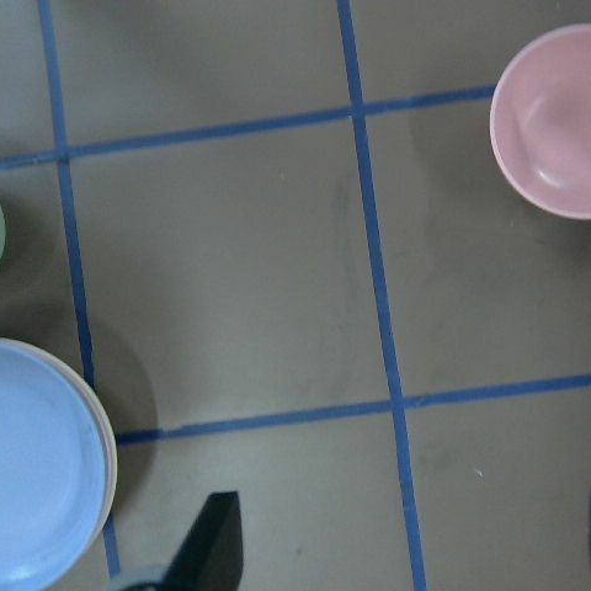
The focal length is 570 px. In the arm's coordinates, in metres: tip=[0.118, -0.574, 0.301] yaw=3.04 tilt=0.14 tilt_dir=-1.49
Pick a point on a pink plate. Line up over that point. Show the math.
Pink plate: pixel (590, 113)
Where the gripper would land: (395, 376)
Offset right in the picture: about 0.155 m
Offset up in the picture: about 0.203 m
Picture right, in the arm's axes = (cos(yaw), sin(yaw)) = (cos(3.04), sin(3.04)) = (-0.995, 0.101)
Picture up, in the arm's axes = (-sin(yaw), cos(yaw)) = (-0.101, -0.995)
Move = offset right * picture right + offset up * picture up = 0.155 * (-0.995, 0.101) + 0.203 * (-0.101, -0.995) = (-0.175, -0.186) m
New position = tip + move = (0.118, -0.574) + (-0.175, -0.186) = (-0.057, -0.760) m
Distance to move = sqrt((-0.175)^2 + (-0.186)^2) = 0.255 m
Lined up to begin with (within 0.02 m)? 0.255 >= 0.02, so no
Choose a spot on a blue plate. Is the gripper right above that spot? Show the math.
Blue plate: pixel (40, 461)
Where the gripper would land: (395, 376)
Offset right in the picture: about -0.287 m
Offset up in the picture: about -0.061 m
Picture right, in the arm's axes = (cos(yaw), sin(yaw)) = (cos(3.04), sin(3.04)) = (-0.995, 0.101)
Picture up, in the arm's axes = (-sin(yaw), cos(yaw)) = (-0.101, -0.995)
Move = offset right * picture right + offset up * picture up = -0.287 * (-0.995, 0.101) + (-0.061) * (-0.101, -0.995) = (0.292, 0.032) m
New position = tip + move = (0.118, -0.574) + (0.292, 0.032) = (0.410, -0.542) m
Distance to move = sqrt(0.292^2 + 0.032^2) = 0.294 m
Lined up (within 0.02 m)? 0.294 >= 0.02, so no
